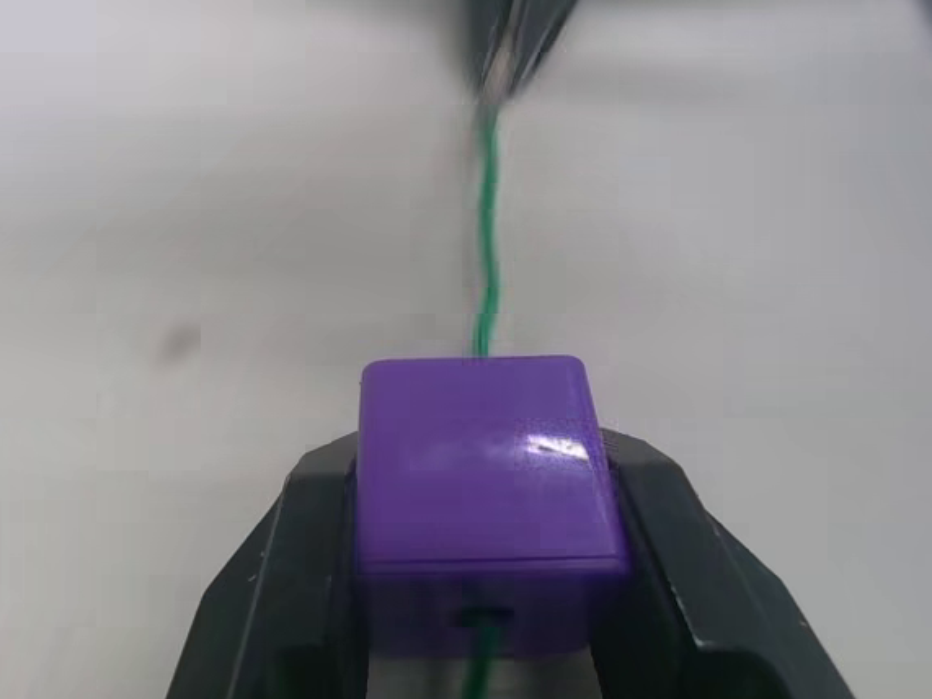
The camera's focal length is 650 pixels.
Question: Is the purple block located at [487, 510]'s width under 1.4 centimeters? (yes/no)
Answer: no

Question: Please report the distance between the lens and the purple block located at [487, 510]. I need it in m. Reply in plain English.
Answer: Relative to the camera, the purple block located at [487, 510] sits at a depth of 0.069 meters.

